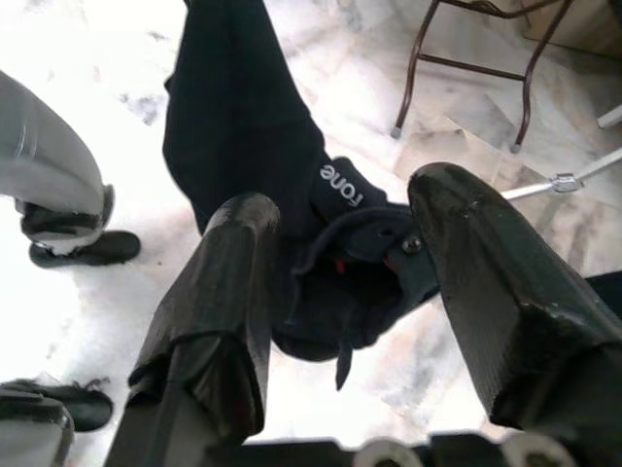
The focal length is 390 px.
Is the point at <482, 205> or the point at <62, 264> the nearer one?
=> The point at <482, 205>.
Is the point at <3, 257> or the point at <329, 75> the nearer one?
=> The point at <3, 257>.
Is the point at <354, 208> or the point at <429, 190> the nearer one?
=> The point at <429, 190>.
